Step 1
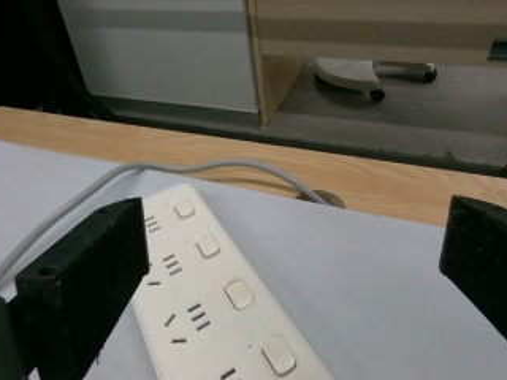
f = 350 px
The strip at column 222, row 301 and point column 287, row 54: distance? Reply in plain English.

I get 129.3 cm.

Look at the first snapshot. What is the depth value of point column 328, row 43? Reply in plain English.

Looks like 125.9 cm.

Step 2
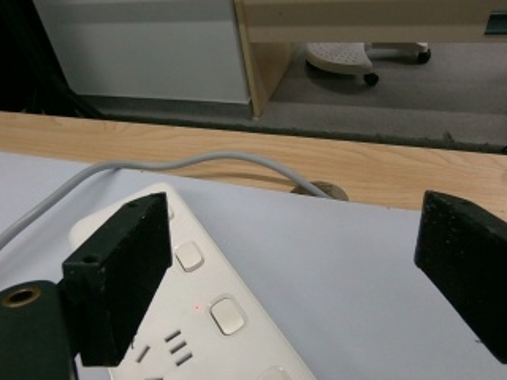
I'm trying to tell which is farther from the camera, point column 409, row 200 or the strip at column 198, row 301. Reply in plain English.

It's point column 409, row 200.

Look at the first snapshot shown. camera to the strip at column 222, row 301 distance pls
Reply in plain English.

Its depth is about 19.3 cm.

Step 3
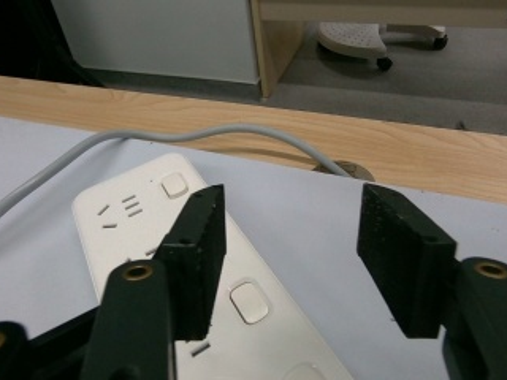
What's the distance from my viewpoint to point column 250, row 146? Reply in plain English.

That's 28.9 cm.

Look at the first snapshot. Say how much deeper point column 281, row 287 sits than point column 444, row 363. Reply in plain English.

About 4.7 cm further away.

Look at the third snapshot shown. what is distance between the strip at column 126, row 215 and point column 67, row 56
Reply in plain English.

roughly 132.8 cm

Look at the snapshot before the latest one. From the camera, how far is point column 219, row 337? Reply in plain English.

Looks like 15.2 cm.

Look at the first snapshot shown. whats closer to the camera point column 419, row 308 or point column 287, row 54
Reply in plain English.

Looks like point column 419, row 308.

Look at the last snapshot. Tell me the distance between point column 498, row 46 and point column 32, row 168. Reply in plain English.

About 202.3 cm.

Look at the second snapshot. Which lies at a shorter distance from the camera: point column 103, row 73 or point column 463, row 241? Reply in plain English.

Point column 463, row 241 is nearer.

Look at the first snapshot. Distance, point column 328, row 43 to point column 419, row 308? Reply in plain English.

123.0 cm

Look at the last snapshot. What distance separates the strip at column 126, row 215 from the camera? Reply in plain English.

The strip at column 126, row 215 sits about 18.3 cm away.

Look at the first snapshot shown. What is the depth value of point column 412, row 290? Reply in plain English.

It's about 21.7 cm away.

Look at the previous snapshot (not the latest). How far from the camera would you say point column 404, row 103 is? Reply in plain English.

147.2 cm or so.

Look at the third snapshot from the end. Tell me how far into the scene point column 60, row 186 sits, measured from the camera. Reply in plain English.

Around 34.2 cm.

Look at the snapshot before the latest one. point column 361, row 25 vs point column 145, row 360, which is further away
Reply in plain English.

The farther one is point column 361, row 25.

